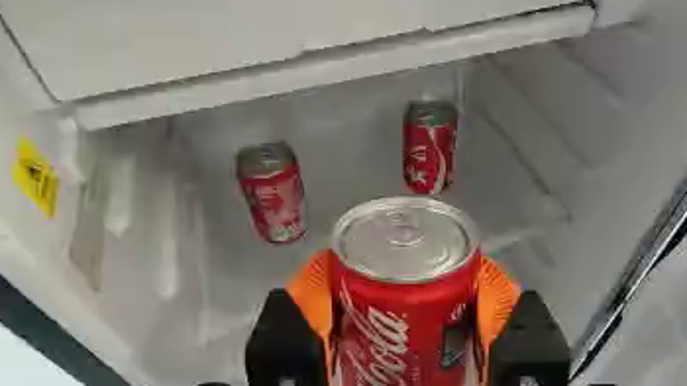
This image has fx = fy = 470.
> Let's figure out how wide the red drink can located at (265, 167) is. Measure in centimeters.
5.3 cm
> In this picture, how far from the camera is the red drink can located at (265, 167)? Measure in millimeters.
434 mm
